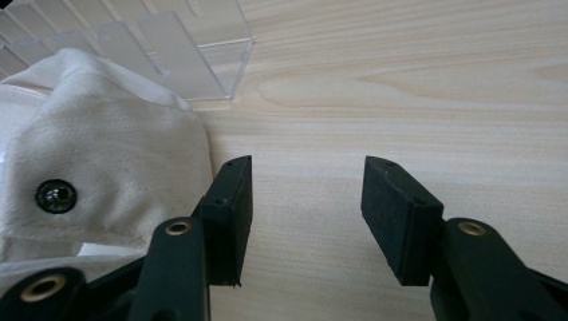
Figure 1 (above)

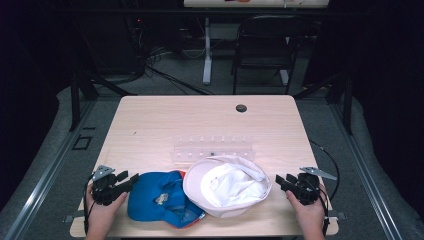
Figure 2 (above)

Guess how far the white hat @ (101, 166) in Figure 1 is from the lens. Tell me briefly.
Looks like 94mm.
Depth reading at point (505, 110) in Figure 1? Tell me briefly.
138mm or so.
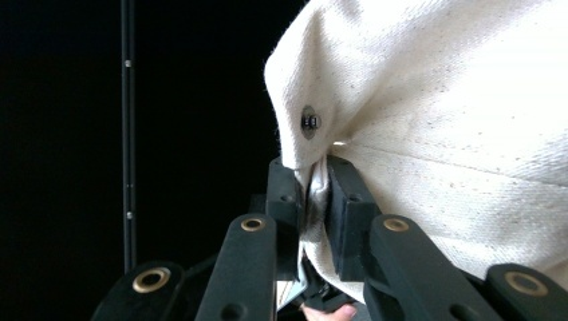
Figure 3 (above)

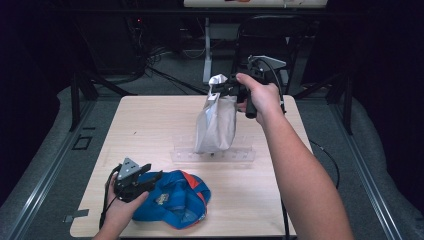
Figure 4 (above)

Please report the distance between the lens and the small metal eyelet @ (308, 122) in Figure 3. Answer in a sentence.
I'd say 88mm.
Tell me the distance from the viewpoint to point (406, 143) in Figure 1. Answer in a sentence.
Its depth is about 145mm.
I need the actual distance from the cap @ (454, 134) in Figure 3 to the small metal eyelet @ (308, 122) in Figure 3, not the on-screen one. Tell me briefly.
About 44mm, straight-line.
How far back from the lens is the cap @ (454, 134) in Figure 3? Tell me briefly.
87mm from the camera.
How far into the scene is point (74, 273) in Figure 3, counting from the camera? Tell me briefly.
980mm.
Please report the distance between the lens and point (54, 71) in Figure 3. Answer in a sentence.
It's about 872mm away.
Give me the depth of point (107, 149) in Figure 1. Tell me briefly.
Around 99mm.
